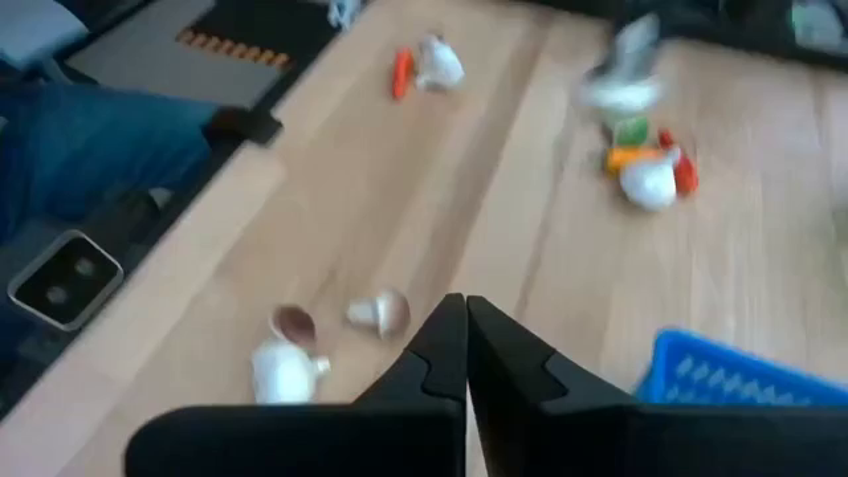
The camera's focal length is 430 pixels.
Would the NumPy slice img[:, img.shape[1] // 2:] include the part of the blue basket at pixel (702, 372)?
yes
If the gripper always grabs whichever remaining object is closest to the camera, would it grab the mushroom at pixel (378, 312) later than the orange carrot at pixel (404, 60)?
no
